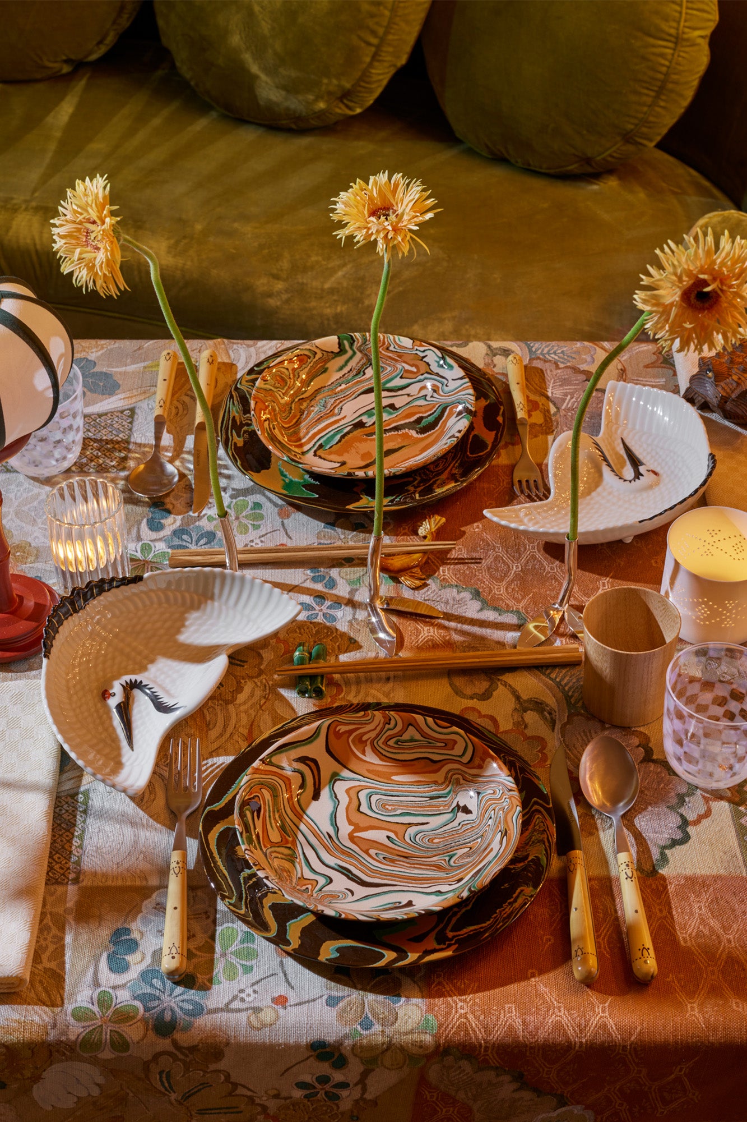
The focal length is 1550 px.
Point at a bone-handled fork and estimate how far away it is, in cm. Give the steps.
Position in the image: (176, 872)
Edge pixels: (172, 979), (190, 737)
Apparent size = √((190 - 172)² + (979 - 737)²) = 243 px
Physical size ≈ 17.8 cm
Depth = focal length × physical size / apparent size = 1550 × 17.8 / 243 = 113.5 cm
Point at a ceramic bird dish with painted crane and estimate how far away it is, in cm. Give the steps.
Position in the image: (145, 661)
Edge pixels: (58, 732), (248, 575)
Apparent size = √((248 - 58)² + (732 - 575)²) = 246 px
Physical size ≈ 20.2 cm
Depth = focal length × physical size / apparent size = 1550 × 20.2 / 246 = 127.3 cm
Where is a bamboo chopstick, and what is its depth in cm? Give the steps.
Position in the image: (452, 661)
Edge pixels: (275, 672), (580, 654)
Apparent size = √((580 - 275)² + (672 - 654)²) = 306 px
Physical size ≈ 25.4 cm
Depth = focal length × physical size / apparent size = 1550 × 25.4 / 306 = 128.7 cm
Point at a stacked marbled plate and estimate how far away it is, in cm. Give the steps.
Position in the image: (378, 833)
Edge pixels: (203, 837), (553, 830)
Apparent size = √((553 - 203)² + (837 - 830)²) = 350 px
Physical size ≈ 25.8 cm
Depth = focal length × physical size / apparent size = 1550 × 25.8 / 350 = 114.3 cm
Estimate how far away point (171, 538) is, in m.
1.405
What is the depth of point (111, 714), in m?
1.227
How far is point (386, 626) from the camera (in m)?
1.317
